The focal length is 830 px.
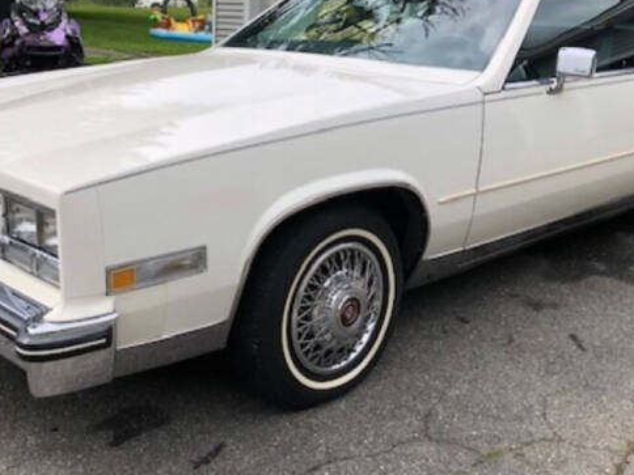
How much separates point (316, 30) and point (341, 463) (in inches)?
89.6

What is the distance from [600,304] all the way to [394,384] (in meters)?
1.42

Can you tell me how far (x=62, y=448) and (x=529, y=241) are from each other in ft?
7.56

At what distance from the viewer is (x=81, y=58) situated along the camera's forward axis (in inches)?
382

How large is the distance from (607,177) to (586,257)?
0.82 meters

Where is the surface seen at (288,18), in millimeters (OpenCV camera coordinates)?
(-152, -1180, 4440)

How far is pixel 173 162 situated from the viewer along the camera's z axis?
8.10ft

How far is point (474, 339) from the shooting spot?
3766mm

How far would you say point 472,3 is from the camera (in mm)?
3850

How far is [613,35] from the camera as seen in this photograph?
429 cm

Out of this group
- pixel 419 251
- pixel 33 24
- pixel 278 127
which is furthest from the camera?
pixel 33 24

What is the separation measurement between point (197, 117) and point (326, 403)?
117 cm

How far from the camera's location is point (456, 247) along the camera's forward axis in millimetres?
3554

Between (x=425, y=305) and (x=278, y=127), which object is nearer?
(x=278, y=127)

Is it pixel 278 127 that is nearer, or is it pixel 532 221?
pixel 278 127

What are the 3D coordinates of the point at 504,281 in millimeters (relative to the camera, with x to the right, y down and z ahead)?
(999, 235, 4468)

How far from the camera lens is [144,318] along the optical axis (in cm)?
250

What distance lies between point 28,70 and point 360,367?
24.1 ft

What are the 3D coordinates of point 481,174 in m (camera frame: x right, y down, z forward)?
(0.68, -0.26, 3.45)

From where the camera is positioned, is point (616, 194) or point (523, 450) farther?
point (616, 194)

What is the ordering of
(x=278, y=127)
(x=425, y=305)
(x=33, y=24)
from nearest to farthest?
(x=278, y=127) → (x=425, y=305) → (x=33, y=24)

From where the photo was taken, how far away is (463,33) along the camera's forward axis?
3725mm

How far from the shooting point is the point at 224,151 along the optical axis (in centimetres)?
259
